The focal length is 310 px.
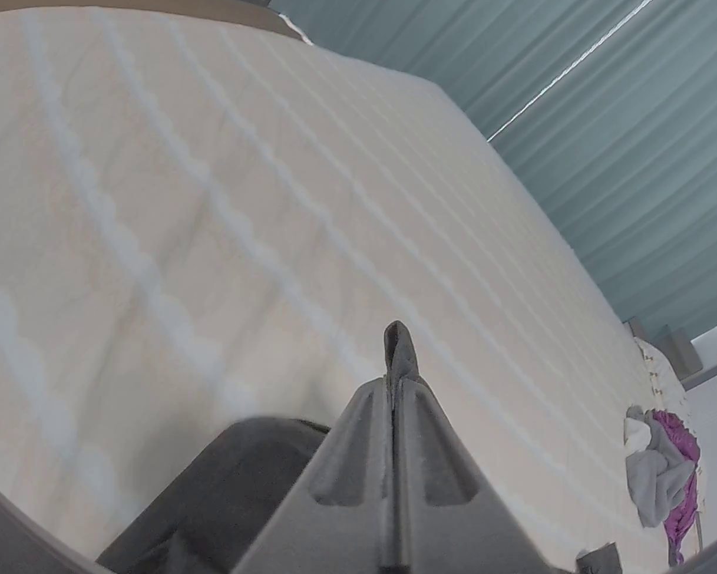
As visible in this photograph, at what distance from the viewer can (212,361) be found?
0.16m

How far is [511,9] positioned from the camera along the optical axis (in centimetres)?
88.7

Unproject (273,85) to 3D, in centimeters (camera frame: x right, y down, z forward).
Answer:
(-11.2, -24.3, 32.2)

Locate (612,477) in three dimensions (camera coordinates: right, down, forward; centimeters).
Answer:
(40.4, 34.3, 37.5)

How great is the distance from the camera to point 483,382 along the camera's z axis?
0.30 metres

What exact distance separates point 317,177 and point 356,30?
1.56 metres

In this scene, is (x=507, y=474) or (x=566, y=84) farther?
(x=566, y=84)

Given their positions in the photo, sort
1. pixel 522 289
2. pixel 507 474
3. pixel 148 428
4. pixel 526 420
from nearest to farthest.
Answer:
pixel 148 428, pixel 507 474, pixel 526 420, pixel 522 289

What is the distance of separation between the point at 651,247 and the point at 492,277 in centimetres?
141.7

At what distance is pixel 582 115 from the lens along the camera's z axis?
3.226ft

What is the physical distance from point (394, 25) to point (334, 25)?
371 millimetres

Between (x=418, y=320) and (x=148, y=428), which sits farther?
(x=418, y=320)

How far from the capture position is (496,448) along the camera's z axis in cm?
26.1

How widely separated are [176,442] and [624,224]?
1715 mm

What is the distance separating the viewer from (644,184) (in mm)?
986

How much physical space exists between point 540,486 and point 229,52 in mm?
613

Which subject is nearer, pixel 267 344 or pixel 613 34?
pixel 267 344

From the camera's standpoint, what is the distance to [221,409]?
15.5 cm

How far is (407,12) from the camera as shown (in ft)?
3.61

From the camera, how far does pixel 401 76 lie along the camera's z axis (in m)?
0.77

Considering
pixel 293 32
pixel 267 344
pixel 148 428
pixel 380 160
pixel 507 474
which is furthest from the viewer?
pixel 293 32

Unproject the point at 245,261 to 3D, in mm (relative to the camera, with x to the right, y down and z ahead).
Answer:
(-77, -16, 204)

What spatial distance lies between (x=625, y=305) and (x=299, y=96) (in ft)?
6.08
